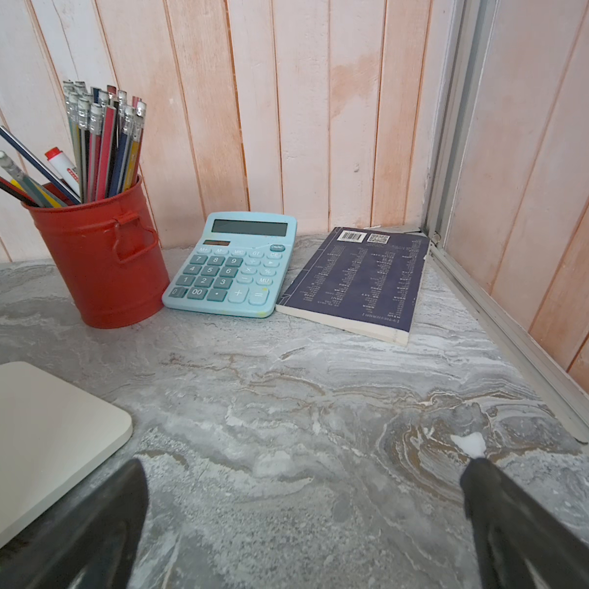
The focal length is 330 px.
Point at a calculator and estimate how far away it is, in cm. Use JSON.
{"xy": [229, 279], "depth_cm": 36.0}
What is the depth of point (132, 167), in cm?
28.7
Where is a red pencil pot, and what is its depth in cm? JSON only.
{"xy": [101, 240], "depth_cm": 28.8}
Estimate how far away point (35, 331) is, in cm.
33.3
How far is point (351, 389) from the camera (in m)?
0.26
